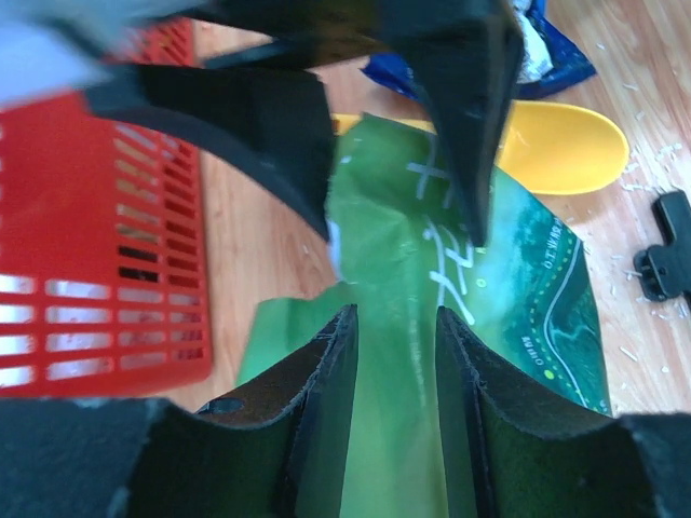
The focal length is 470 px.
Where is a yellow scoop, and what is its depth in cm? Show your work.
Position in the image: (565, 150)
Edge pixels: (558, 194), (570, 106)
Size in pixels = √((570 - 558)² + (194 - 106)²) = 89 px
Physical size ≈ 5.6 cm
Distance = focal length × physical size / size in pixels = 470 × 5.6 / 89 = 29.6 cm
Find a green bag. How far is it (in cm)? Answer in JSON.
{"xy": [412, 269], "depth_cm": 16.4}
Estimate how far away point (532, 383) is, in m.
0.090
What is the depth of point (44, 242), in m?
0.252
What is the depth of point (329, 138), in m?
0.195
